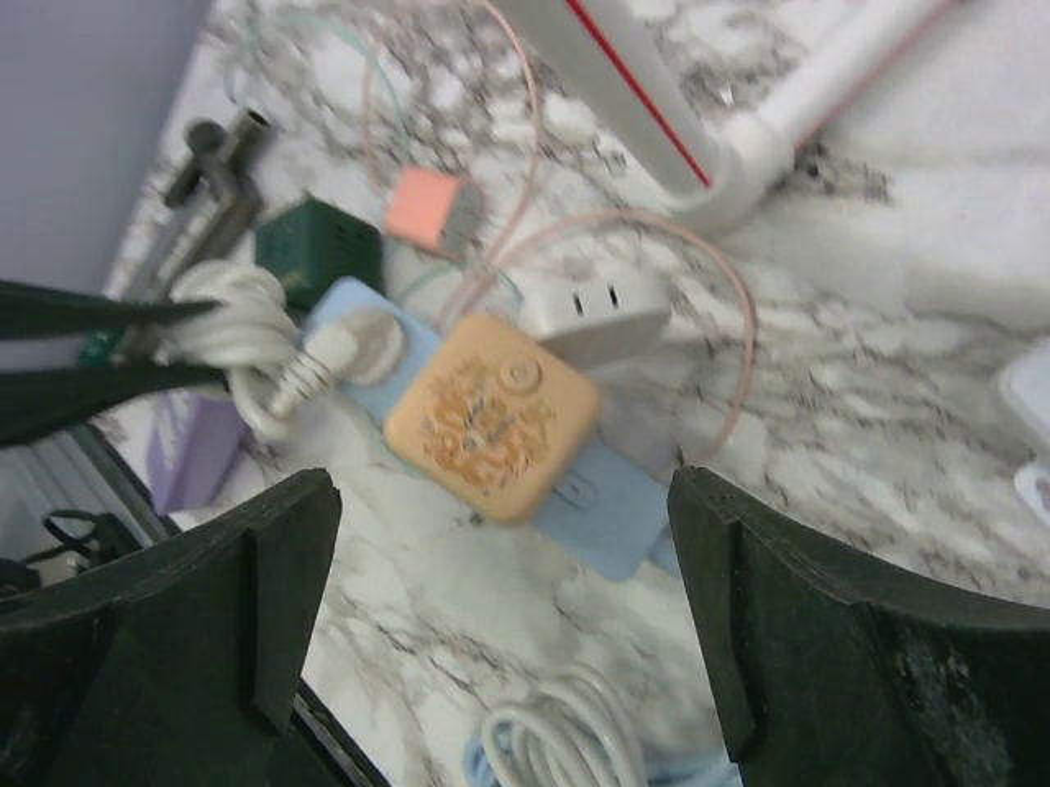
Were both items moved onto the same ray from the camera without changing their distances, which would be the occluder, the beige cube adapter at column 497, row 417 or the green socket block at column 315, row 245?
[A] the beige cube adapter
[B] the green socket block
[A]
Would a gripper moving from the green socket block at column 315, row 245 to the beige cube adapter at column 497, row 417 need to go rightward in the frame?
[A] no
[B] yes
[B]
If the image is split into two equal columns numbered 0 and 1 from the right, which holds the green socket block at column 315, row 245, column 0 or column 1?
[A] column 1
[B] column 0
[A]
